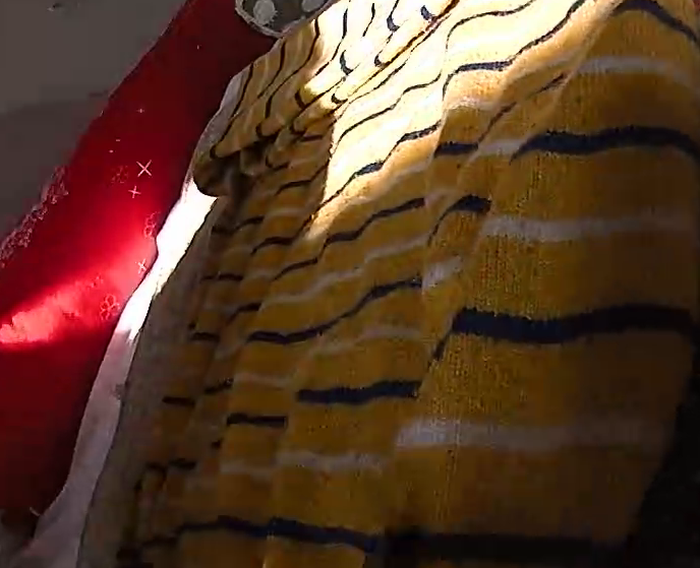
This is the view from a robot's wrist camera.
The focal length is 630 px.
- larger camera distance the point at (597, 466) or the point at (59, 279): point at (59, 279)
- depth separation the point at (46, 160) to the point at (90, 11) (cm): 30.8
- shallower of the point at (636, 543) and the point at (125, 130): point at (636, 543)
- the point at (639, 177) distance from viewpoint (cm): 11.1
- spatial distance the point at (59, 279) to the point at (636, 543) (cm): 84.2
- dist the point at (639, 177) to the point at (46, 160) (cm): 192.9
